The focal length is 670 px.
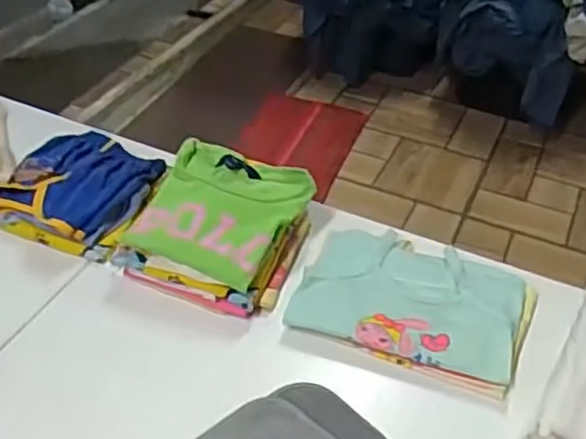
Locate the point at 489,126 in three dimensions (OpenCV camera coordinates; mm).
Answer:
(691, -328, 2317)

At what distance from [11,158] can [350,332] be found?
1.779 ft

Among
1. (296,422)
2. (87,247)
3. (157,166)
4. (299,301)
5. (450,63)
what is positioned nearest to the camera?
(296,422)

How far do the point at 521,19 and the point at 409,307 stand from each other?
1457 millimetres

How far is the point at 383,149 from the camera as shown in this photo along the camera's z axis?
7.307 feet

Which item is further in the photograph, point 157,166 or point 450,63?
point 450,63

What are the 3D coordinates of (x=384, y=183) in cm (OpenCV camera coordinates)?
(28.7, -11.3, 207.6)

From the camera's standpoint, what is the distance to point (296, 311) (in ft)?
2.428

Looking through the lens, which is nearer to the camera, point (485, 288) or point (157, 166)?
point (485, 288)

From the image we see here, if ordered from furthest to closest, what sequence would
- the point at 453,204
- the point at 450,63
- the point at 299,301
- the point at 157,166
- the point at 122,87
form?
the point at 122,87 → the point at 450,63 → the point at 453,204 → the point at 157,166 → the point at 299,301

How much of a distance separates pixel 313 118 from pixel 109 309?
1665 mm

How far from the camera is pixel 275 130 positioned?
2.261m

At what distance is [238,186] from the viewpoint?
79.4 cm

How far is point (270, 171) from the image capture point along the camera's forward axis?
2.685 ft

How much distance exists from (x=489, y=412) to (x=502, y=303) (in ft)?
0.419

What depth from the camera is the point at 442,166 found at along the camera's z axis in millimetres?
2157

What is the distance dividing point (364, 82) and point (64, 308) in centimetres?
193.3

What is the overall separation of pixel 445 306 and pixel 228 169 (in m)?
0.304

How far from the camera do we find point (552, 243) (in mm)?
1908

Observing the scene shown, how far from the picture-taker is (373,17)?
2240 mm

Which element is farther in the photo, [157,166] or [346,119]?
[346,119]

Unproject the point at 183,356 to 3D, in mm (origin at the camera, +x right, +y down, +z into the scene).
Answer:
(-117, 148, 725)

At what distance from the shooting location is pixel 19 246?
32.45 inches
